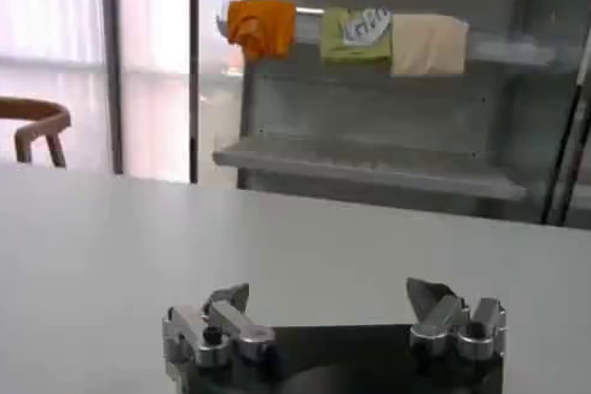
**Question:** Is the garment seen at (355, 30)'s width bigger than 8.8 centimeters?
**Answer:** yes

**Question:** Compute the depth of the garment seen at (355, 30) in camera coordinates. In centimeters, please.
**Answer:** 105.7 centimeters

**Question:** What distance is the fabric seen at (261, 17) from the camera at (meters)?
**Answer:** 1.065 meters

